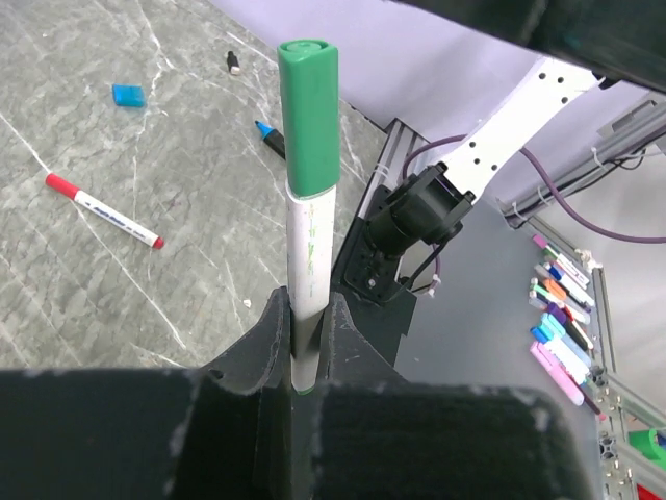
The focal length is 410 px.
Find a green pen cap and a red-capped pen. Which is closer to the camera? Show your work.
Green pen cap: pixel (309, 115), depth ≈ 8.1 cm
Red-capped pen: pixel (102, 210), depth ≈ 40.1 cm
Comparison: 8.1 < 40.1
Answer: green pen cap
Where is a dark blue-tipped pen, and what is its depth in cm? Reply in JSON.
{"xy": [271, 139], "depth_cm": 55.8}
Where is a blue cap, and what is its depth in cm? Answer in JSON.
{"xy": [129, 95], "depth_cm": 47.7}
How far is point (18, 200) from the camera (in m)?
0.374
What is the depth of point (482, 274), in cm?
66.9
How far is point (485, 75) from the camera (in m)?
0.655
